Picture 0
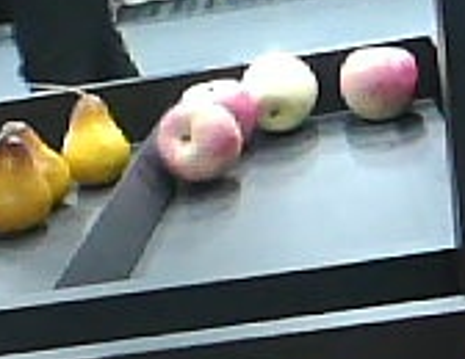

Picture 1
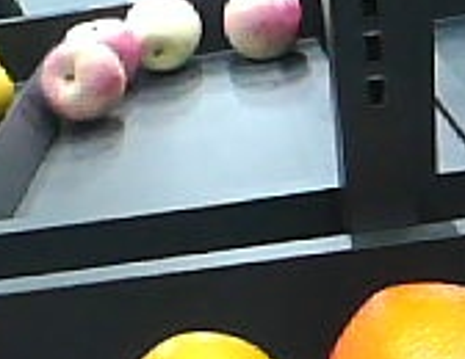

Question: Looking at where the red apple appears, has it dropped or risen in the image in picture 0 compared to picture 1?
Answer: dropped

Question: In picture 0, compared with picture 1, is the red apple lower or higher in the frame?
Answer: lower

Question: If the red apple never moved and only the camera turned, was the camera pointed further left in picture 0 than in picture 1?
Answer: yes

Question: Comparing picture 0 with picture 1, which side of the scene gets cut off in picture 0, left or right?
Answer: right

